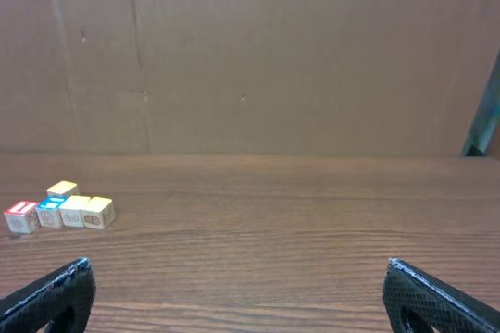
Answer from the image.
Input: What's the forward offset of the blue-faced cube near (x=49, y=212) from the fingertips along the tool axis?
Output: About 26.2 centimeters
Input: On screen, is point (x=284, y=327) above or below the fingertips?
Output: Below
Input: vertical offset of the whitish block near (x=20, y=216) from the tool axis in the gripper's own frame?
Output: 15.0 centimeters down
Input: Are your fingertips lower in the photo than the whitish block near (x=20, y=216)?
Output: Yes
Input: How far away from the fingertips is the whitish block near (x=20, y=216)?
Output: About 40.5 centimeters
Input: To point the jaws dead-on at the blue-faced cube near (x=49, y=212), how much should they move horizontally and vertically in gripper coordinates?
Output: 25.2 centimeters to the left, then 15.1 centimeters down
